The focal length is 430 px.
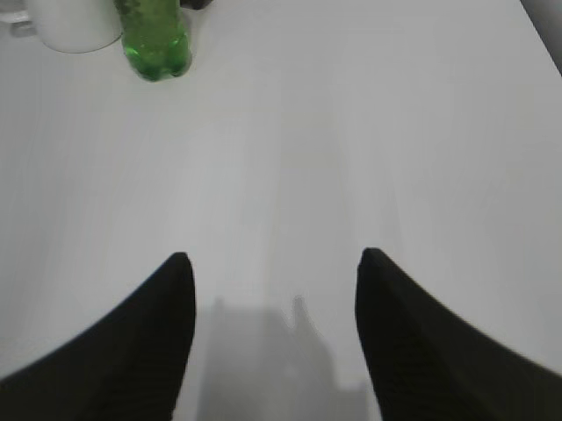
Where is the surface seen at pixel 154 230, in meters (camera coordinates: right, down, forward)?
(-0.093, 0.026, 0.315)

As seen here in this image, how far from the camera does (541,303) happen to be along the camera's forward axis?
11.65 inches

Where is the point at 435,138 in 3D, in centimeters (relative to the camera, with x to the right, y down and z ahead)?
(13.3, -4.9, 37.7)

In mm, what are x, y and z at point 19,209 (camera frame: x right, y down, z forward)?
(-194, 11, 320)

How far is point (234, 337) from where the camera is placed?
0.274m

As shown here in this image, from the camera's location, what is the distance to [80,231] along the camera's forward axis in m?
0.312

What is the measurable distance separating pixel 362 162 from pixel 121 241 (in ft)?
0.646

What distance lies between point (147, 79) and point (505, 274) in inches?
13.42

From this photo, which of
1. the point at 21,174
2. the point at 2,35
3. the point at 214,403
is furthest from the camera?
the point at 2,35

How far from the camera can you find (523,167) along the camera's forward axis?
36.3 cm

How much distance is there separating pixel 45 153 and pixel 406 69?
0.334 metres

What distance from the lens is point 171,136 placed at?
366mm

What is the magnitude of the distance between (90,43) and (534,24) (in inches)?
19.36

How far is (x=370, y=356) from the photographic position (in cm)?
11.1

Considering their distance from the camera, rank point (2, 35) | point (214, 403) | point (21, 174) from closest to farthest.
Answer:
point (214, 403)
point (21, 174)
point (2, 35)

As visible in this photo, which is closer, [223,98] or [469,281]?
[469,281]

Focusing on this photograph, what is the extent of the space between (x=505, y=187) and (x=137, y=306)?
13.15 inches

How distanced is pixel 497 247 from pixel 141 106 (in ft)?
1.027

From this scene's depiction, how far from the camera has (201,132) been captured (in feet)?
1.215

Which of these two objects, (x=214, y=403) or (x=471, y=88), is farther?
(x=471, y=88)

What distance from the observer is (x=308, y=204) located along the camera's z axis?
0.333 metres

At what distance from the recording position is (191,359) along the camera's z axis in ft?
0.870
